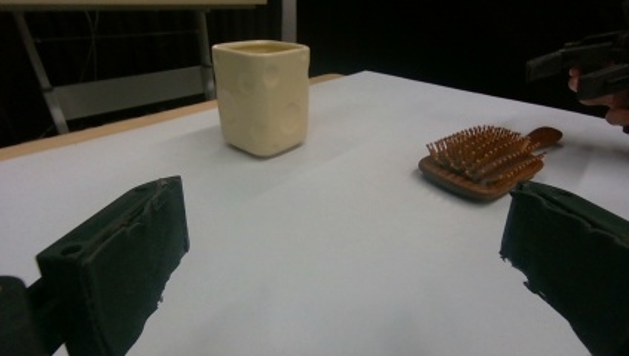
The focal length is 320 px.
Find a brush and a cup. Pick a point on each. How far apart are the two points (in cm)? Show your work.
Brush: at (481, 159), depth: about 30.4 cm
Cup: at (263, 95), depth: about 31.5 cm
Difference in the image plane: about 21.8 cm
Depth difference = 31.5 - 30.4 = 1.1 cm
Straight-line distance = sqrt(difference in the image plane^2 + depth difference^2) = sqrt(21.8^2 + 1.1^2) = 21.8 cm
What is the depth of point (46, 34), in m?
1.464
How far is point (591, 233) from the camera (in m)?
0.066
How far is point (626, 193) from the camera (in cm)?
31.7
